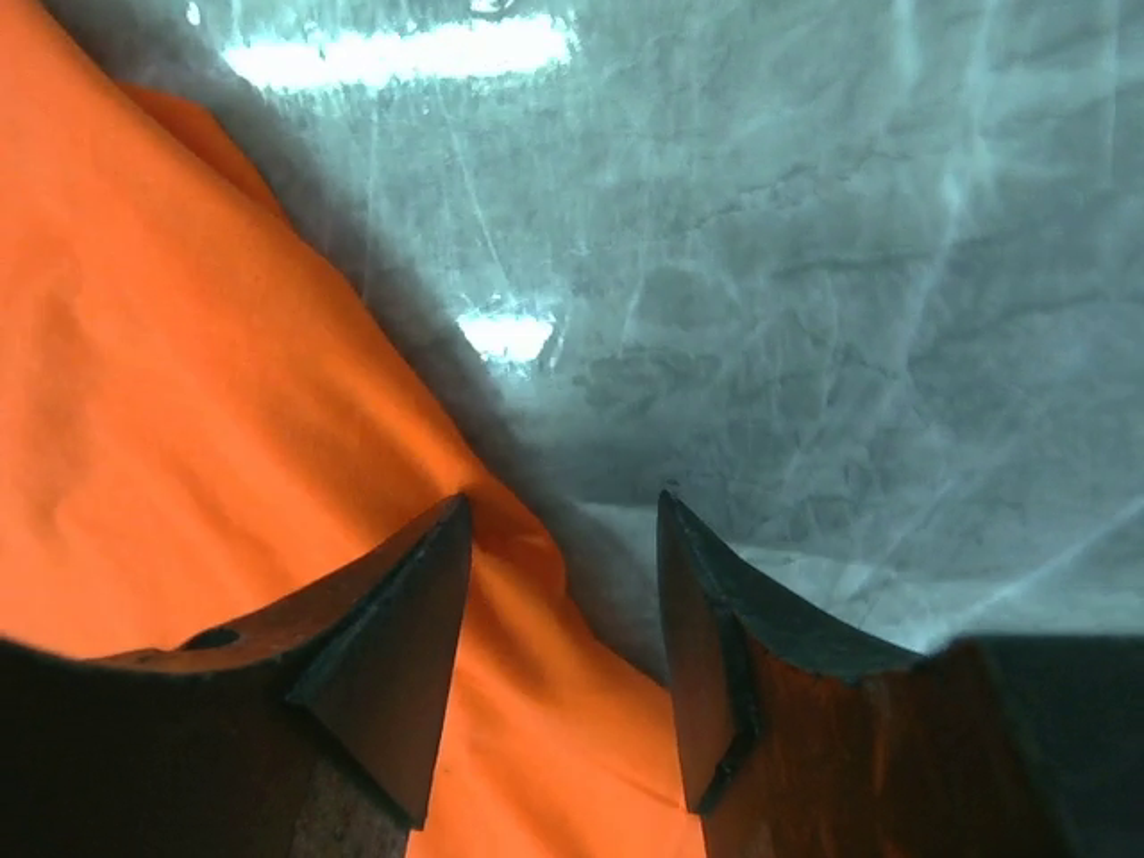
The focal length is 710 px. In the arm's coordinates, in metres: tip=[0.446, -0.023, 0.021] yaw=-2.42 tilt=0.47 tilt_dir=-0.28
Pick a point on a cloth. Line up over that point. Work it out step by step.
Cloth: pixel (220, 433)
Going straight down, the gripper lands at: (570, 494)
Offset right in the picture: about -0.081 m
Offset up in the picture: about 0.010 m
Picture right, in the arm's axes = (cos(yaw), sin(yaw)) = (cos(-2.42), sin(-2.42)) = (-0.751, -0.661)
Picture up, in the arm's axes = (-sin(yaw), cos(yaw)) = (0.661, -0.751)
Move = offset right * picture right + offset up * picture up = -0.081 * (-0.751, -0.661) + 0.010 * (0.661, -0.751) = (0.067, 0.046) m
Target = tip + move = (0.446, -0.023) + (0.067, 0.046) = (0.513, 0.023) m
Distance to move = sqrt(0.067^2 + 0.046^2) = 0.081 m
Lined up before the move (within 0.02 m)? 0.081 >= 0.02, so no
